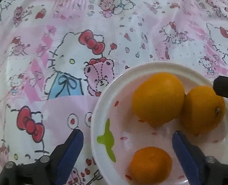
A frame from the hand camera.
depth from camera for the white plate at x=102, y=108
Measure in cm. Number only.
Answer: 15.9
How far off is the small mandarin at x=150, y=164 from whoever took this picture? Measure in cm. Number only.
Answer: 11.8
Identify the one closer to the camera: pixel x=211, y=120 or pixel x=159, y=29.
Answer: pixel x=211, y=120
